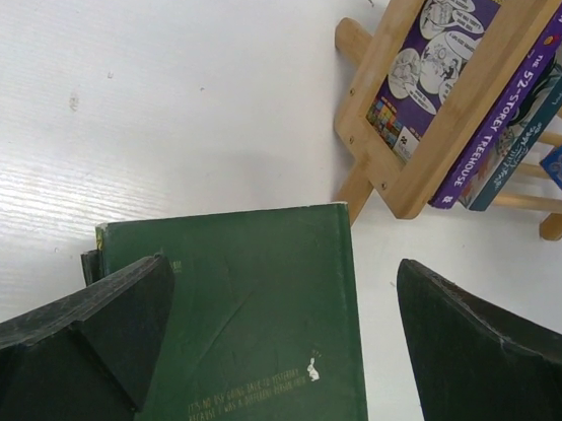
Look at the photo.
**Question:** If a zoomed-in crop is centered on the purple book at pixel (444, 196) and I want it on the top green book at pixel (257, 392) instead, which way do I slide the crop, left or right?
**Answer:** left

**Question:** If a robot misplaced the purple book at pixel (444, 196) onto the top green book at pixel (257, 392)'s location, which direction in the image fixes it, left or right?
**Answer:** right

